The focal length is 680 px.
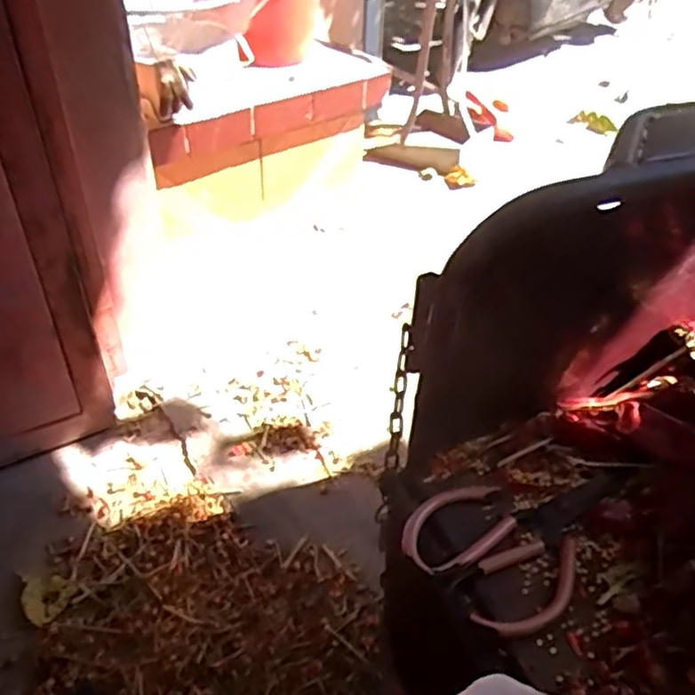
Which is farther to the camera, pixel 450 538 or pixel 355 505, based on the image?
pixel 355 505

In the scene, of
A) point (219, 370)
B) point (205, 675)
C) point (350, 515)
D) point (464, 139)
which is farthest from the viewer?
point (464, 139)

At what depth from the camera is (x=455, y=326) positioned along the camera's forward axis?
446 mm

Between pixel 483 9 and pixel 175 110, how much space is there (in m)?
1.384

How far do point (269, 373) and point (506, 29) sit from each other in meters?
1.777

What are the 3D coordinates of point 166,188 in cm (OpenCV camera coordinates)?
(-36.8, -32.3, 139.1)

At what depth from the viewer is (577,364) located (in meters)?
0.565

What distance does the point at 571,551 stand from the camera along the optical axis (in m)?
0.456

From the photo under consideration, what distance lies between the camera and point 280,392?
46.35 inches

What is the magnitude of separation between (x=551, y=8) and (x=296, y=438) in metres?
1.974

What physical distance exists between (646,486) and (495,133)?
5.255ft

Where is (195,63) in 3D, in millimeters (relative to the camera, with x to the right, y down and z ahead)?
(-281, -526, 1267)

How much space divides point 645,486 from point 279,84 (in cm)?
125.3

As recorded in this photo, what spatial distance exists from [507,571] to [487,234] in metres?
0.222

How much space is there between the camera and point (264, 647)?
882 millimetres

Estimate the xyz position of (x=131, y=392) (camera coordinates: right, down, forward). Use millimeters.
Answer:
(-352, 73, 1117)

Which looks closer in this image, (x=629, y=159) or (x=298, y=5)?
(x=629, y=159)

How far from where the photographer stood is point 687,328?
535 mm

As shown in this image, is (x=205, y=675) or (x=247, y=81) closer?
(x=205, y=675)

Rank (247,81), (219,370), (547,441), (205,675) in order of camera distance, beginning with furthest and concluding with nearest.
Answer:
(247,81), (219,370), (205,675), (547,441)

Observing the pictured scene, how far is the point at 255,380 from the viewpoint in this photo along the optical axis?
1.196 metres

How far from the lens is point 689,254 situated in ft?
1.636

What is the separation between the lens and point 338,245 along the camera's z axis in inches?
61.87
